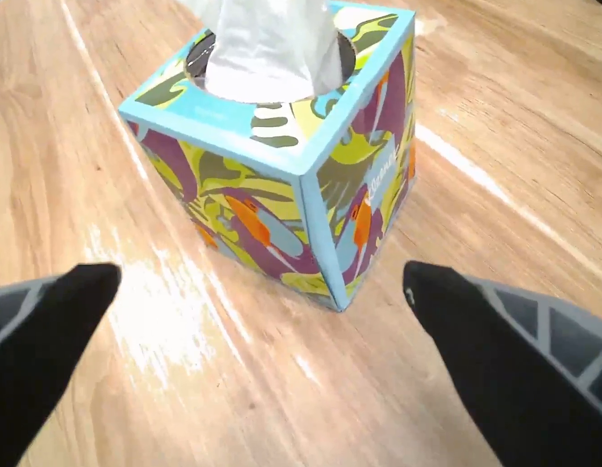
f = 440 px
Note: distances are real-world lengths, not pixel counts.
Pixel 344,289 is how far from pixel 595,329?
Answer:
Straight-line distance, pixel 595,329 to pixel 344,289: 17.6 cm.
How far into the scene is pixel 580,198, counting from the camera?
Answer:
From where the picture was taken, pixel 580,198 is about 27.5 cm away.
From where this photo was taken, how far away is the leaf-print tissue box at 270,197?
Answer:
The leaf-print tissue box at 270,197 appears at a camera distance of 18.3 cm.
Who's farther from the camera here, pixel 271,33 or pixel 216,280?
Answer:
Of pixel 271,33 and pixel 216,280, the one sitting further away is pixel 216,280.
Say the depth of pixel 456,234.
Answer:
Seen from the camera, pixel 456,234 lies at a depth of 27.9 cm.
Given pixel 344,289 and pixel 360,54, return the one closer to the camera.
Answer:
The nearer to the camera, of pixel 344,289 and pixel 360,54, is pixel 360,54.
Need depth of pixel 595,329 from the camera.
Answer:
In this image, the depth of pixel 595,329 is roughly 7.6 cm.
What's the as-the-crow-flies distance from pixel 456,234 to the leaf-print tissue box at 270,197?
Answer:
Straight-line distance, pixel 456,234 to the leaf-print tissue box at 270,197: 14.6 cm.
